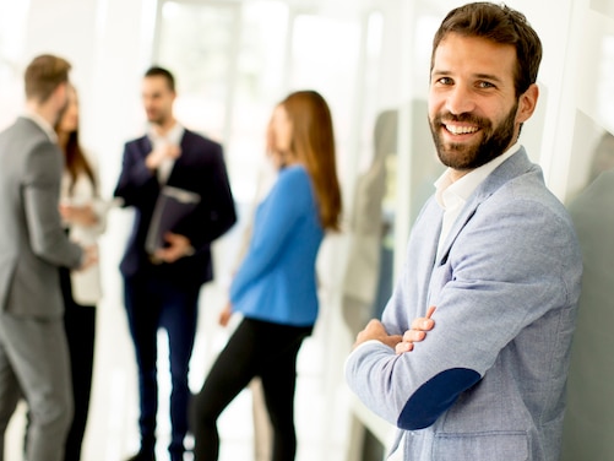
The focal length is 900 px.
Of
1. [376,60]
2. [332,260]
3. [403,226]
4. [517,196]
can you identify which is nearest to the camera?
[517,196]

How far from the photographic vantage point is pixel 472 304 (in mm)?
1295

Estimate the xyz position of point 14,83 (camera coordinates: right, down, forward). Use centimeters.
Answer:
(-143, -71, 439)

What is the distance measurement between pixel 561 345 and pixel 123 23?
11.7 feet

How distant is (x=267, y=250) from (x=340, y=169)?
2.84 feet

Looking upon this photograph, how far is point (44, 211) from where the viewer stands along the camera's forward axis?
2.79 metres

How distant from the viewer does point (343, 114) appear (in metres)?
3.83

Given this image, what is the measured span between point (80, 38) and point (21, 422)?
1.88 m

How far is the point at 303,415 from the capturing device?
4.12 m

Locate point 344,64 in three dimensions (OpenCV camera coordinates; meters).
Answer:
(0.16, -0.71, 3.86)

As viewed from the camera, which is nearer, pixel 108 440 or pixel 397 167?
pixel 397 167

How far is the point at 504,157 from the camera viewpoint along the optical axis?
145 cm

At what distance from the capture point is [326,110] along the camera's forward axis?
320cm

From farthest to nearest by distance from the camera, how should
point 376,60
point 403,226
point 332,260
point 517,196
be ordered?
point 332,260, point 376,60, point 403,226, point 517,196

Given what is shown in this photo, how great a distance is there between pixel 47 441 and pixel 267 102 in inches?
83.5

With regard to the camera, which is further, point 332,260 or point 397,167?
point 332,260

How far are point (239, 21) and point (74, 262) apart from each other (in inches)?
79.5

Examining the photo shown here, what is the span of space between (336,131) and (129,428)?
1.70 m

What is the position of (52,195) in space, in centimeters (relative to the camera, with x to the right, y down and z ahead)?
(-80, -11, 282)

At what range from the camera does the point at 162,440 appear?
4225 millimetres

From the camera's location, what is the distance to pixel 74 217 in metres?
3.37

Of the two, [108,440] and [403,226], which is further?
[108,440]

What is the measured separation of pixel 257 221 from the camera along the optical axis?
3145 millimetres
